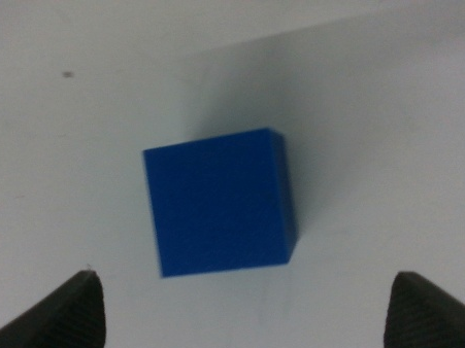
The lateral offset of the blue cube from the gripper fingertips is 0.008 m to the left.
In this camera frame, the fingers aim at the blue cube once they move up.
The approach-axis offset between the TCP and the blue cube is 0.069 m.
